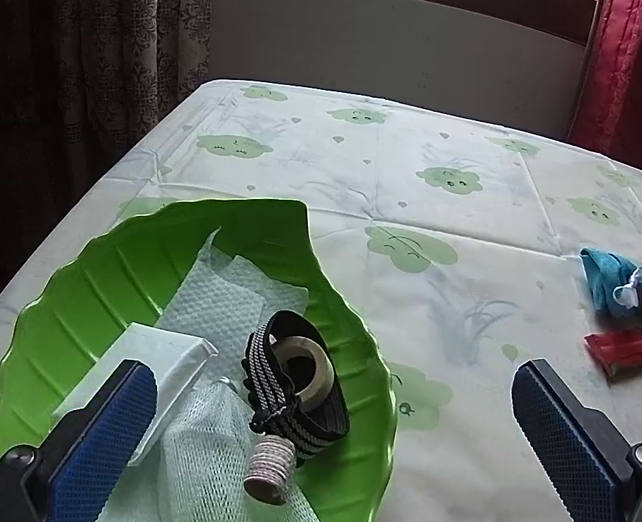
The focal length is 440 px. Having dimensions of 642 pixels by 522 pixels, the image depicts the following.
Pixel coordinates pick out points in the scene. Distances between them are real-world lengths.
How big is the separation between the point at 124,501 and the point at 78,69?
92.1cm

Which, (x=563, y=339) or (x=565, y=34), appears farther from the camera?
(x=565, y=34)

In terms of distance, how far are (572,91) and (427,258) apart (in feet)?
2.563

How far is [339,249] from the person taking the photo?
30.2 cm

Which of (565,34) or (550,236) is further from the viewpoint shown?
(565,34)

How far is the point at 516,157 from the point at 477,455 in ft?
1.174

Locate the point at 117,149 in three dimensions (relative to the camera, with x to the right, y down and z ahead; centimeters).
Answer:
(-44.4, -23.7, 85.5)

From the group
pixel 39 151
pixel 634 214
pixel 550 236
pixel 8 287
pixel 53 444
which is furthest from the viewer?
pixel 39 151

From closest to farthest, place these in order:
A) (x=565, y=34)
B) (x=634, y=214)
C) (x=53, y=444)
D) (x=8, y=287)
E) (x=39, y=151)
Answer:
(x=53, y=444) < (x=8, y=287) < (x=634, y=214) < (x=565, y=34) < (x=39, y=151)

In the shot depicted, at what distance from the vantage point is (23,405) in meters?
0.151

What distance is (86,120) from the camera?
853 millimetres

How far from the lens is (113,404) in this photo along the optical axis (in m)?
0.089

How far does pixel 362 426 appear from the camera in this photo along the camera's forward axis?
0.576ft

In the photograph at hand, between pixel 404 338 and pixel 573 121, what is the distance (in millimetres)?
745

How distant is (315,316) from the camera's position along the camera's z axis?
238 mm

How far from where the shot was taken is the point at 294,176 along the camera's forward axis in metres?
0.365

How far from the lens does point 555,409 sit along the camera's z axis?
0.276 feet

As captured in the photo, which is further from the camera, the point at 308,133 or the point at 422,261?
the point at 308,133

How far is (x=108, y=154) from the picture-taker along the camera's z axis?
868 mm

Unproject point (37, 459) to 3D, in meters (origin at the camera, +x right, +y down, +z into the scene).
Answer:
(-0.056, 0.040, 0.066)

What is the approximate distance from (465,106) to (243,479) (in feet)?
2.941

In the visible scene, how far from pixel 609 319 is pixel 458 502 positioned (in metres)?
0.195

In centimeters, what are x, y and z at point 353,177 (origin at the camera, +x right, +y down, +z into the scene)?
(2.8, -7.2, 37.4)
